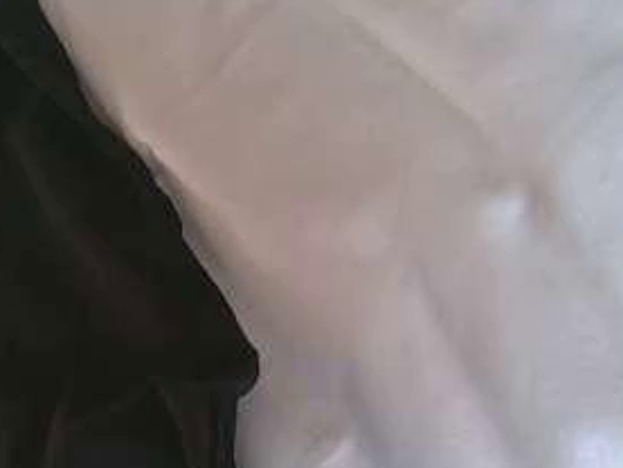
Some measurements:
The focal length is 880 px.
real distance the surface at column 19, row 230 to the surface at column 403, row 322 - 179 mm
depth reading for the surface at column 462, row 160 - 238 mm
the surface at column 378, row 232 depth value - 246 mm
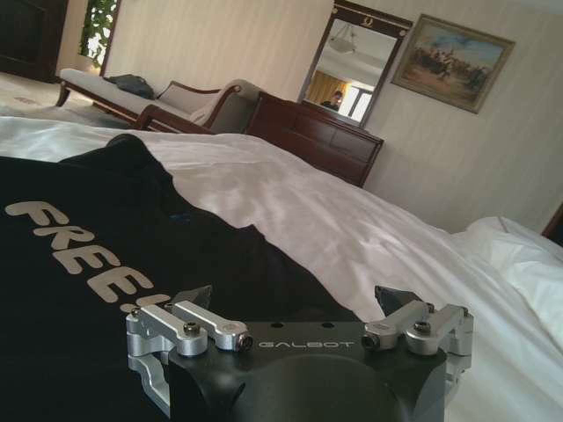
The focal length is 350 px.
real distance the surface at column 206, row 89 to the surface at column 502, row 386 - 3705 mm
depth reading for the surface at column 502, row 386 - 379 mm
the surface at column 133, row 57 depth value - 3807 mm
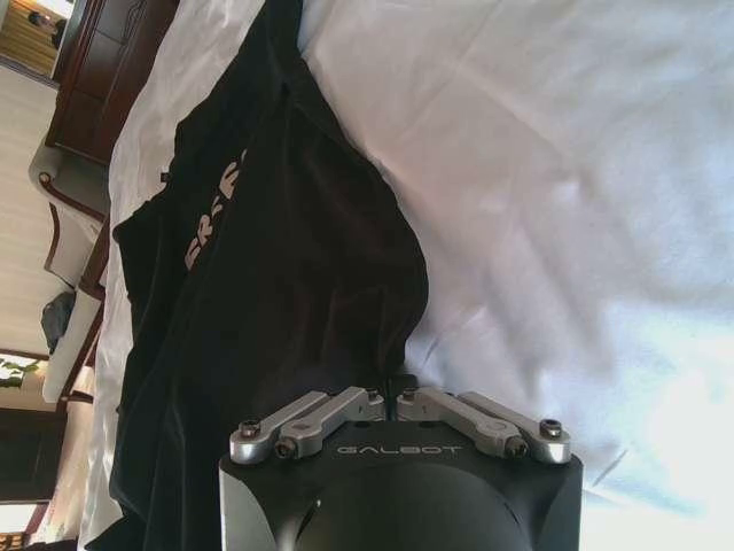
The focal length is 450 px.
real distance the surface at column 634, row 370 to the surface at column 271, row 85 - 461 mm
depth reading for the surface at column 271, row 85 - 502 mm
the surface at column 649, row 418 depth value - 176 mm
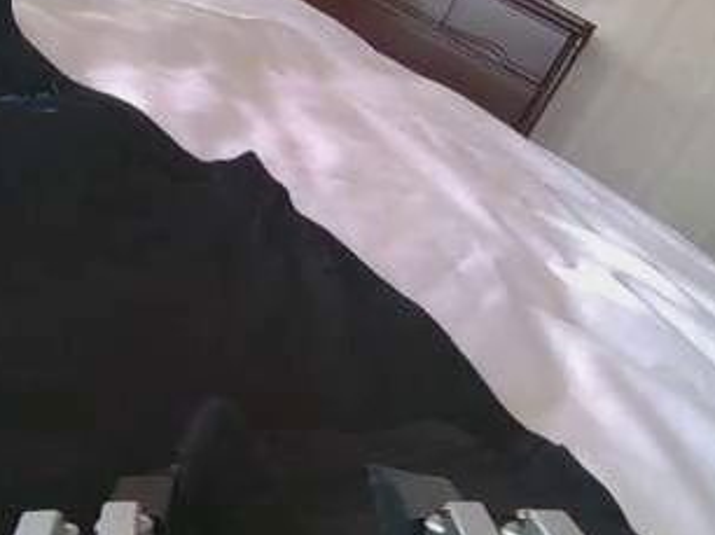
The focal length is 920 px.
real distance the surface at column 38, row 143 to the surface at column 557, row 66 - 2577 mm
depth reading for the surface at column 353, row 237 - 437 mm
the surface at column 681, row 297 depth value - 662 mm
